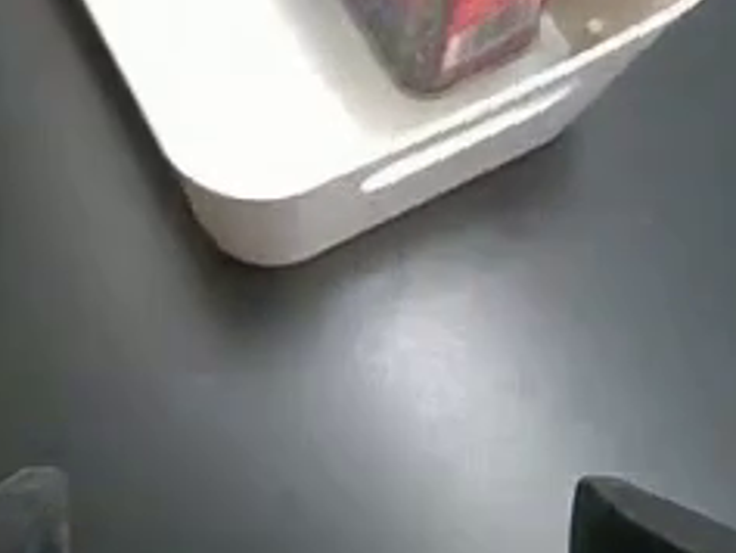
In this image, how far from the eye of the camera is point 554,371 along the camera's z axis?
295 millimetres

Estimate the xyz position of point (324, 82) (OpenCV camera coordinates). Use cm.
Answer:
(-1.4, -5.9, 31.1)

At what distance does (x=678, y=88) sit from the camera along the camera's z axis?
1.064 ft

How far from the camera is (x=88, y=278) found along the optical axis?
29.3cm

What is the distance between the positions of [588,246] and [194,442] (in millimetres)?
128

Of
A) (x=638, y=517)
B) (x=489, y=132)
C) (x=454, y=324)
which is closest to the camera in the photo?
(x=638, y=517)

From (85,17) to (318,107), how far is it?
3.22 inches

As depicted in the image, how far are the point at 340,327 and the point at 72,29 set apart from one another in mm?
128

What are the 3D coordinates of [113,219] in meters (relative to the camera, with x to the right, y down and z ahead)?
(-0.077, -0.017, 0.298)

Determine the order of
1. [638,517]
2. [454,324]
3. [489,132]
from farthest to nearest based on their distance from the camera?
[454,324] → [489,132] → [638,517]

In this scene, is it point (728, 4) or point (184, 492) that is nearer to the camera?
point (184, 492)

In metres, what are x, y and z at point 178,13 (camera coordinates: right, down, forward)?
(-0.060, -0.082, 0.314)

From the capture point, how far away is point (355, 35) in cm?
31.5

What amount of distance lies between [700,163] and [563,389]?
82 mm

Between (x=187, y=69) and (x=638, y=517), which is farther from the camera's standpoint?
(x=187, y=69)

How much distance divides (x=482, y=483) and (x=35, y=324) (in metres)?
0.14

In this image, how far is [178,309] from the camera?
292 mm

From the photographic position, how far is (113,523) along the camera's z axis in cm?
27.2

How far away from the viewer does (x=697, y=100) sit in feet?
1.06

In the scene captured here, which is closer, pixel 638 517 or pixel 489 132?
pixel 638 517

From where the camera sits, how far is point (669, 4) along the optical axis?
0.818 feet

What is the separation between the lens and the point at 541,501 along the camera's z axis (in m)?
0.28

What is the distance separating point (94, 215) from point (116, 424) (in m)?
0.06
